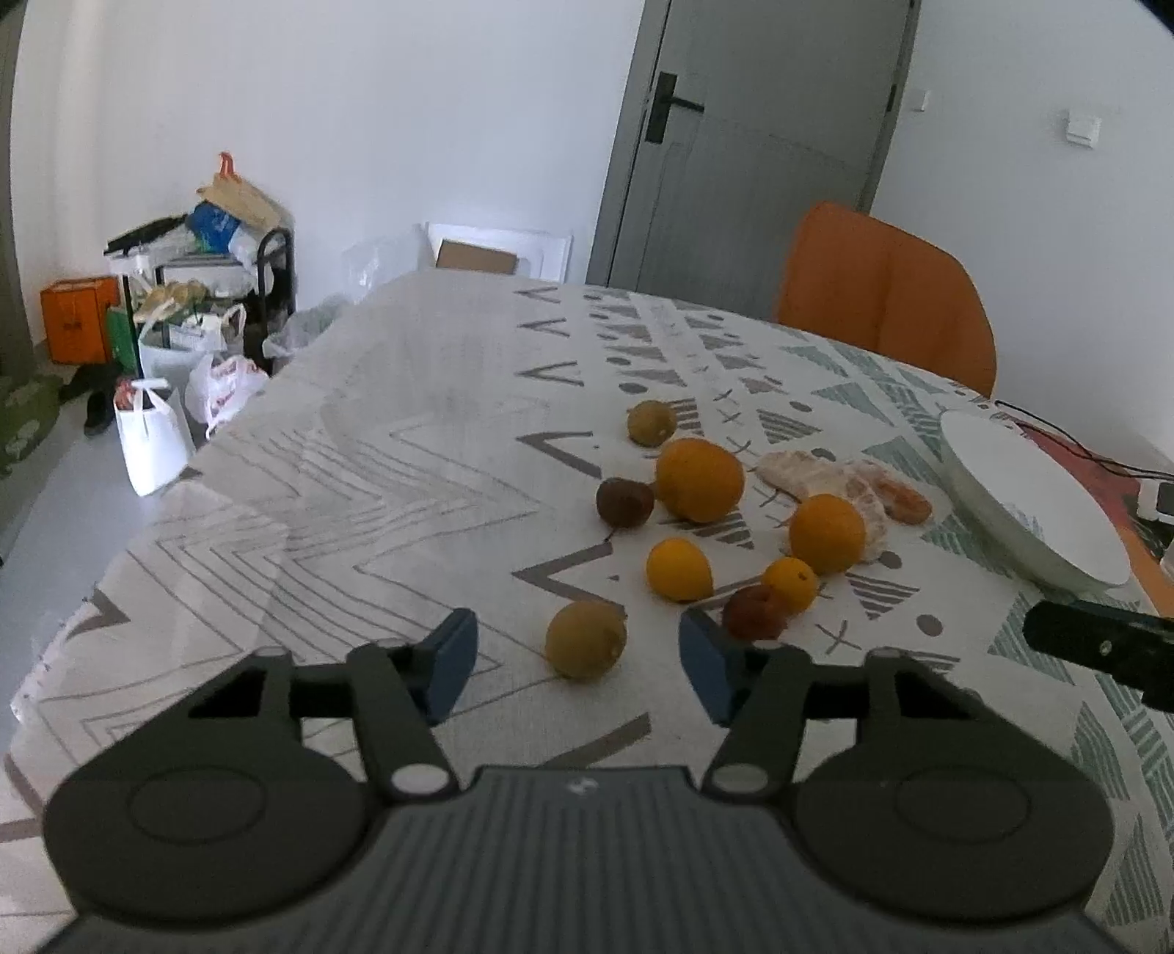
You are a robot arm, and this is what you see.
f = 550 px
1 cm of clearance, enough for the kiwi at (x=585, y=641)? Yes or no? No
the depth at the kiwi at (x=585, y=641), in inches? 6.8 in
